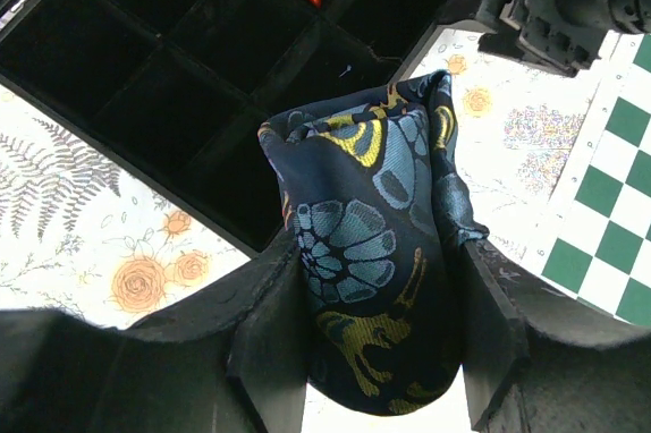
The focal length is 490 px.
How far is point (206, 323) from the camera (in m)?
0.07
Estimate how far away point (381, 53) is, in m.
0.38
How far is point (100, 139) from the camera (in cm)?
33.0
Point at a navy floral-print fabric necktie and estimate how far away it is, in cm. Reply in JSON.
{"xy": [360, 147], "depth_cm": 11.1}
